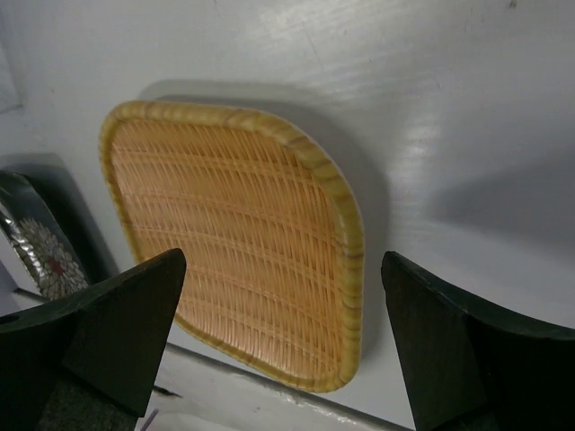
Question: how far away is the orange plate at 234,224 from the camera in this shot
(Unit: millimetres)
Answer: 226 millimetres

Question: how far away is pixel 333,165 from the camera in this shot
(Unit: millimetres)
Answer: 157 millimetres

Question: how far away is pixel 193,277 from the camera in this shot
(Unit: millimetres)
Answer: 271 millimetres

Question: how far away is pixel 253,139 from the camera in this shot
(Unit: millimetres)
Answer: 172 millimetres

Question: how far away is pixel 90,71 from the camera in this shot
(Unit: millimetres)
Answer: 246 millimetres

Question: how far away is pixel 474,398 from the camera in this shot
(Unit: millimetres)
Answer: 71 millimetres

